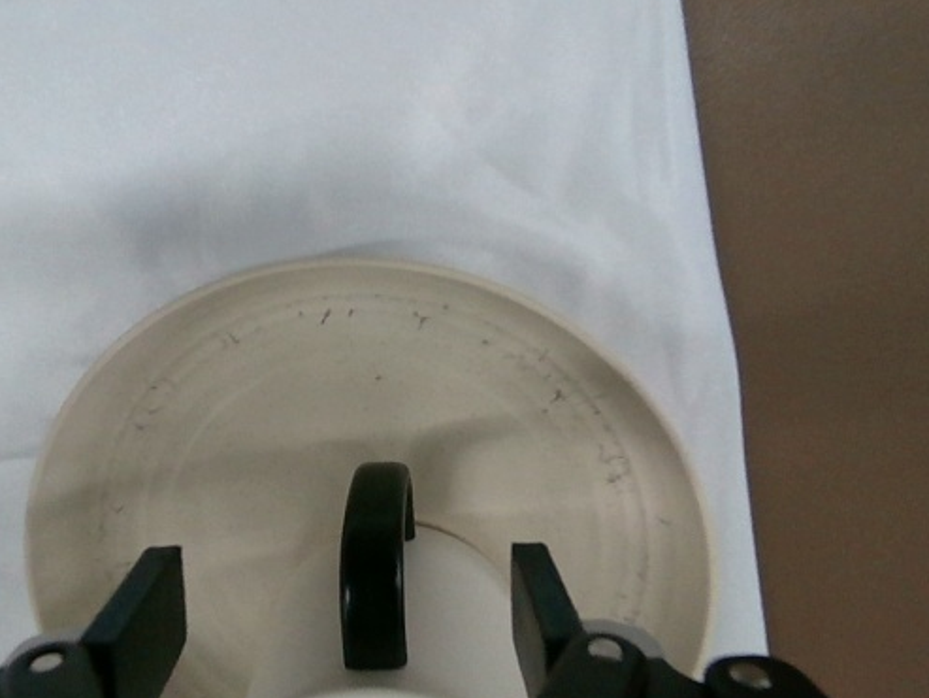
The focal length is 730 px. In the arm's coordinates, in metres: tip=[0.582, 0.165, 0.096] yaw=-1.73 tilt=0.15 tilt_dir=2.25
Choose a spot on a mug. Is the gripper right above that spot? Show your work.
Mug: at (428, 642)
Going straight down, the gripper lands at: (359, 522)
Gap right in the picture ≈ 0.018 m
Gap up in the picture ≈ -0.034 m
Picture right, in the arm's axes = (cos(yaw), sin(yaw)) = (cos(-1.73), sin(-1.73)) = (-0.159, -0.987)
Picture up, in the arm's axes = (-sin(yaw), cos(yaw)) = (0.987, -0.159)
Move = gap right × picture right + gap up × picture up = 0.018 × (-0.159, -0.987) + (-0.034) × (0.987, -0.159) = (-0.036, -0.012) m
New position = tip + move = (0.582, 0.165) + (-0.036, -0.012) = (0.546, 0.153) m
Length of the move = √((-0.036)² + (-0.012)²) = 0.038 m
Lined up (within 0.02 m)? 0.038 ≥ 0.02, so no
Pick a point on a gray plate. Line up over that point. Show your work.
Gray plate: at (221, 395)
Going straight down, the gripper lands at: (359, 522)
Gap right in the picture ≈ -0.054 m
Gap up in the picture ≈ 0.013 m
Picture right, in the arm's axes = (cos(yaw), sin(yaw)) = (cos(-1.73), sin(-1.73)) = (-0.159, -0.987)
Picture up, in the arm's axes = (-sin(yaw), cos(yaw)) = (0.987, -0.159)
Move = gap right × picture right + gap up × picture up = -0.054 × (-0.159, -0.987) + 0.013 × (0.987, -0.159) = (0.021, 0.051) m
New position = tip + move = (0.582, 0.165) + (0.021, 0.051) = (0.603, 0.216) m
Length of the move = √(0.021² + 0.051²) = 0.055 m
Already lined up (within 0.02 m)? 0.055 ≥ 0.02, so no
